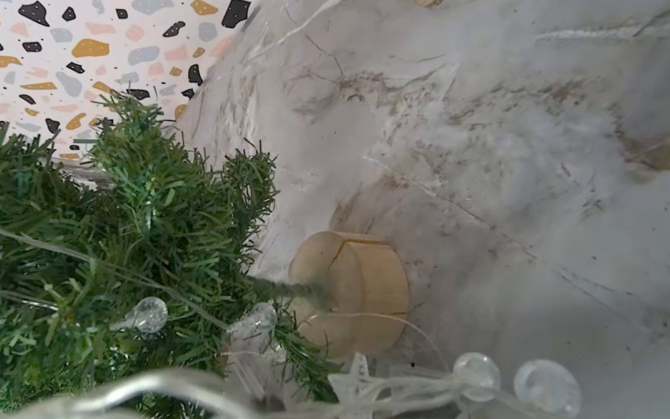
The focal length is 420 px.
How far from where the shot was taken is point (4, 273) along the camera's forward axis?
0.18 m

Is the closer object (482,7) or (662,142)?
(662,142)

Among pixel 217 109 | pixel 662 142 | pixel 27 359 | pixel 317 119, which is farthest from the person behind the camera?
pixel 217 109

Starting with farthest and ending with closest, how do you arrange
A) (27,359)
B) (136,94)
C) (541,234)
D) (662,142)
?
1. (136,94)
2. (541,234)
3. (662,142)
4. (27,359)

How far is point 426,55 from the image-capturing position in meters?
0.36

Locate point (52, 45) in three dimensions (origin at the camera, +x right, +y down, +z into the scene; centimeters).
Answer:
(-44.7, -24.2, 58.7)

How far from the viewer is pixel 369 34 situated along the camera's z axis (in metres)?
0.41

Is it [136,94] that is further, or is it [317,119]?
[136,94]

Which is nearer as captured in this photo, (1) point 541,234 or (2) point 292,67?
(1) point 541,234

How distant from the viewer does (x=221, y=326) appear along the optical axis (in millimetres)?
251

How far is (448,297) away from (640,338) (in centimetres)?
10.7

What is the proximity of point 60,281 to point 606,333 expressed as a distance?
0.29 metres

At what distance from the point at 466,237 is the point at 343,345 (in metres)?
0.11

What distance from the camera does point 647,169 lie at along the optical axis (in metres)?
0.25

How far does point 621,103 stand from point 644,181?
0.137ft

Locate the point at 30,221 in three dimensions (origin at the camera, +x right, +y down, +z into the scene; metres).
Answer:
(-0.148, 0.006, 0.182)

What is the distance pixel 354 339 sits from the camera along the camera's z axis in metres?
0.32

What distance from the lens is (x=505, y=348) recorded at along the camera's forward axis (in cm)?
29.5

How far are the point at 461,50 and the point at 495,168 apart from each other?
3.57 inches

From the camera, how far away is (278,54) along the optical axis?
0.52 meters

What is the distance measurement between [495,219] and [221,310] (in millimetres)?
189

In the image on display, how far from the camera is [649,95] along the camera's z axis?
0.25 m

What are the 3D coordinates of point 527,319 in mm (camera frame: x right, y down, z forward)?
(114, 62, 287)
